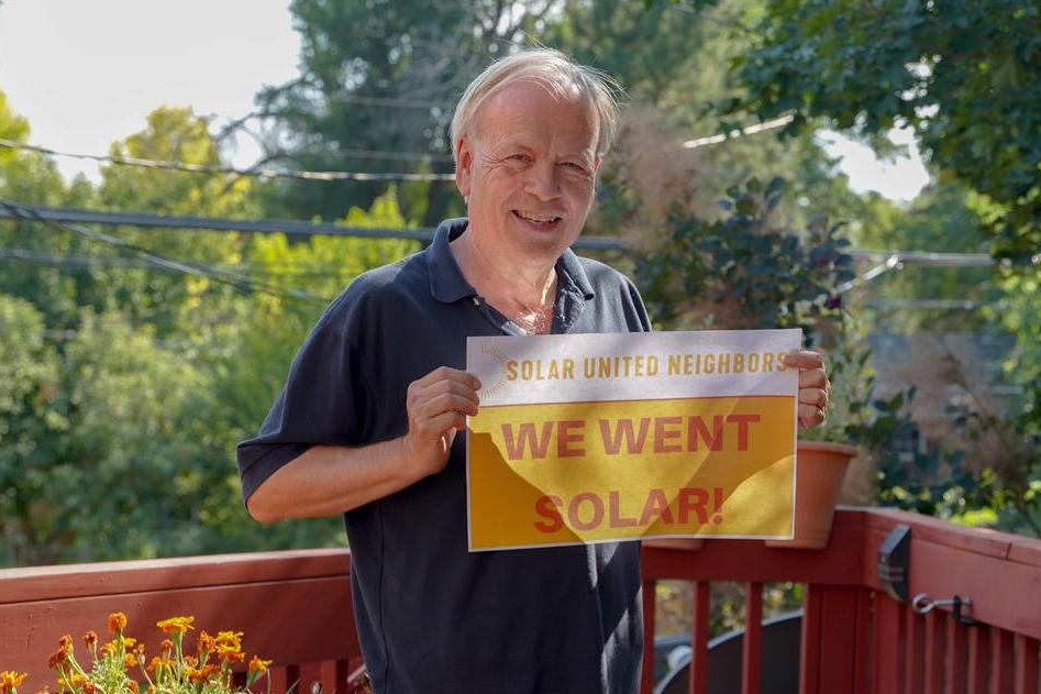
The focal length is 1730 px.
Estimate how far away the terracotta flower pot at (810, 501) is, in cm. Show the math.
Opposite edges: (829, 442), (796, 549)
True size ≈ 24.1 cm
Apparent size = √((829 − 796)² + (549 − 442)²) = 112 px
Depth = focal length × true size ÷ apparent size = 1730 × 24.1 ÷ 112 = 372.3 cm
